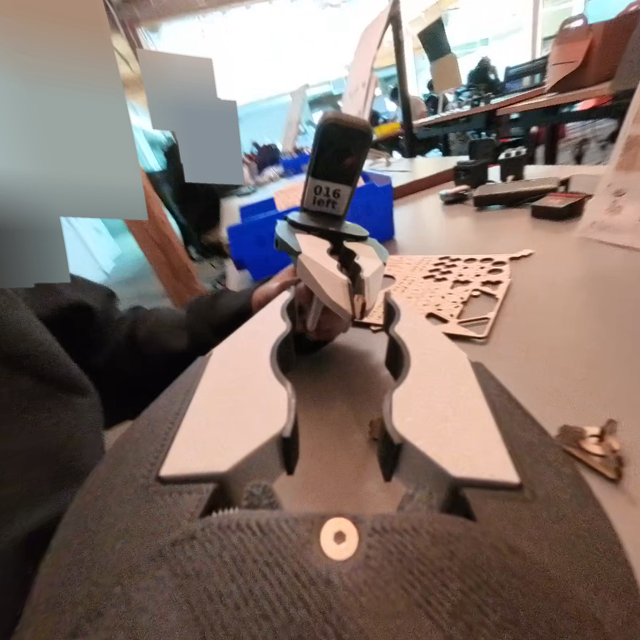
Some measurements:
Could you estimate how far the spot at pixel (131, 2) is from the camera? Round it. 463 cm
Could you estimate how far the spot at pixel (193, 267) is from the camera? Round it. 200 cm
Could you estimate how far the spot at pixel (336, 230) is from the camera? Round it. 26 cm
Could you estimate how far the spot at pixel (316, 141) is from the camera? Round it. 25 cm
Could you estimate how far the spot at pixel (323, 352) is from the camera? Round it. 33 cm
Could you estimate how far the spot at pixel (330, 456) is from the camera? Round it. 22 cm
